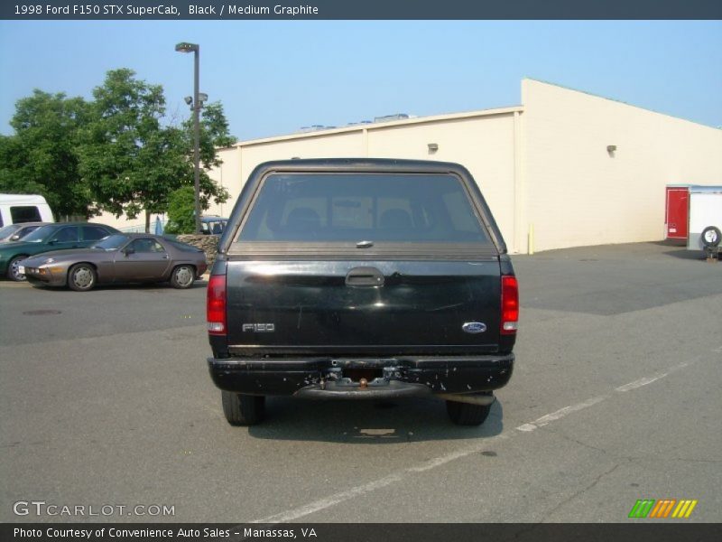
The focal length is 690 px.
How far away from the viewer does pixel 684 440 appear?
541 centimetres

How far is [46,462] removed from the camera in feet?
15.5

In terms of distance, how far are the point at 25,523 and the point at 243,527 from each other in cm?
122

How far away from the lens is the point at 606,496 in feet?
14.1

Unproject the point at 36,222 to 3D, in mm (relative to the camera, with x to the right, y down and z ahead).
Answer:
(-8728, -1299, 18516)

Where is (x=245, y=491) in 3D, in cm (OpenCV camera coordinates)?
(-72, 137, 428)

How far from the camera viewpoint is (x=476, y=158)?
99.7ft

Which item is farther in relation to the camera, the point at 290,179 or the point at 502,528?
the point at 290,179

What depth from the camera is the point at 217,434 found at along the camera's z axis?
5.42m

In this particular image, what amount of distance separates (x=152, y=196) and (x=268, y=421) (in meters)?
23.5

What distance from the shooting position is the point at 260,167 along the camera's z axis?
5145 mm

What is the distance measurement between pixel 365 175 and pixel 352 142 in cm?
3072

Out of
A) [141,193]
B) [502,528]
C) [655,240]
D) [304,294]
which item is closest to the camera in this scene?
[502,528]

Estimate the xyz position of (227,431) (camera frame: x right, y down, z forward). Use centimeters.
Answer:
(-106, 128, 550)

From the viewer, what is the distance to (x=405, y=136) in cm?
3306

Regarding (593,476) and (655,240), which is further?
(655,240)

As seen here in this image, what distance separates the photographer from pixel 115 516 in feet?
12.9

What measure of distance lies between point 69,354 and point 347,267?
16.7 feet

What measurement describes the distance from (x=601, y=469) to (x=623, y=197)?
3294 centimetres

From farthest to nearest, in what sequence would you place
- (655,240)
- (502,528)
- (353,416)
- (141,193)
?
(655,240) → (141,193) → (353,416) → (502,528)

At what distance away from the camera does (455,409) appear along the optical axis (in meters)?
5.66

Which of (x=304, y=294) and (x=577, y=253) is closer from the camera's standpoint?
(x=304, y=294)

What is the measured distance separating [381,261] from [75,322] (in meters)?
7.47
